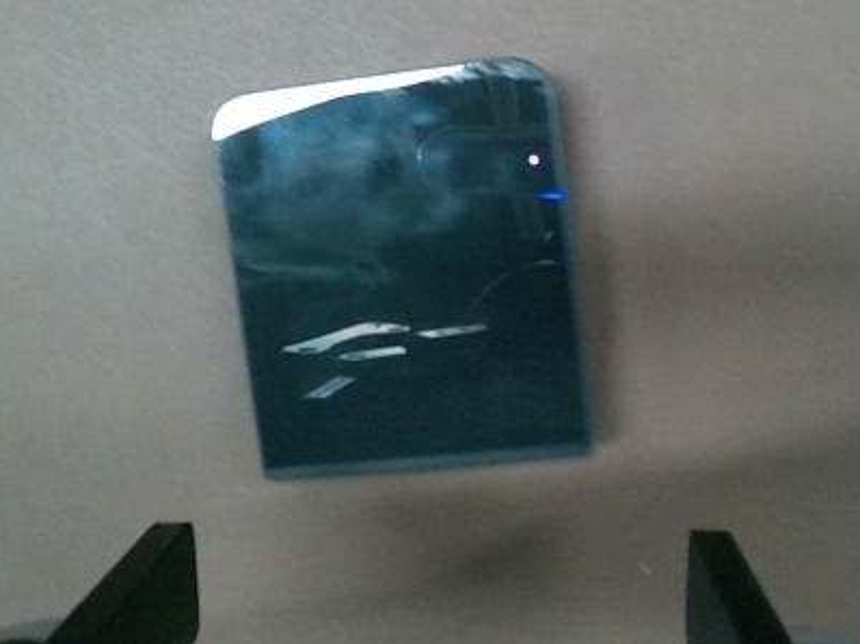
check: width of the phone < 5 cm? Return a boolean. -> false
